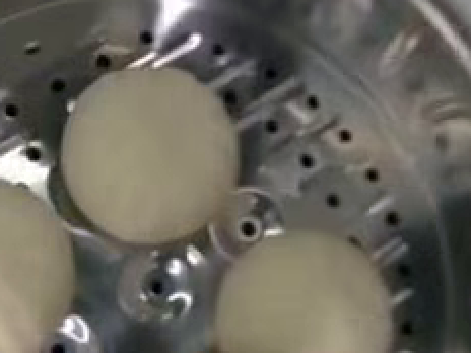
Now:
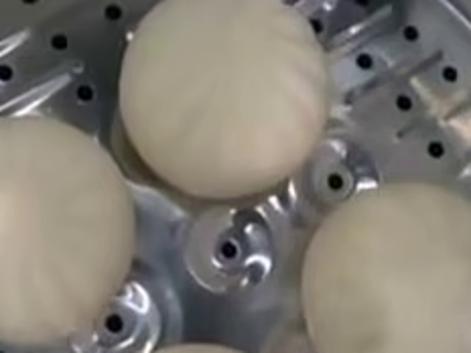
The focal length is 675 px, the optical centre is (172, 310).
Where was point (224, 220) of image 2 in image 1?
[150, 261]
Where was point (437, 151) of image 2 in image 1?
[334, 202]
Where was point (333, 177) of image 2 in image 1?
[246, 225]
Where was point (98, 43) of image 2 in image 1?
[44, 111]
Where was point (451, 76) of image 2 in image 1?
[346, 137]
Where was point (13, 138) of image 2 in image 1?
out of view
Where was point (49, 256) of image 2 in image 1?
[0, 296]
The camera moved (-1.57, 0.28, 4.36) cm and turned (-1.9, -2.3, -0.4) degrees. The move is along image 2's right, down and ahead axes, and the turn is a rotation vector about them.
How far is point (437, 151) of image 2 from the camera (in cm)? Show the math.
Same point in image 1: (334, 202)
Lens distortion: small
Corrected for the turn = (334, 202) rotated by (1.9, 2.3, 0.4) degrees = (365, 179)
Shift in x = 365 - 437 = -72 px
Pixels from centre = 365 - 172 = 193 px
Depth = (focal length · move right - pixels from centre · move ahead) / shift = (675 · (-1.57) - 193 · 4.36) / (-72) = (-1059.75 - 841.48) / (-72) = -1901.23 / (-72) = 26.4 cm
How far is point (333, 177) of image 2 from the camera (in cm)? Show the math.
Same point in image 1: (246, 225)
Lens distortion: small
Corrected for the turn = (246, 225) rotated by (1.9, 2.3, 0.4) degrees = (275, 202)
Shift in x = 275 - 333 = -58 px
Pixels from centre = 275 - 172 = 103 px
Depth = (focal length · move right - pixels from centre · move ahead) / shift = (675 · (-1.57) - 103 · 4.36) / (-58) = (-1059.75 - 449.08) / (-58) = -1508.83 / (-58) = 26.0 cm
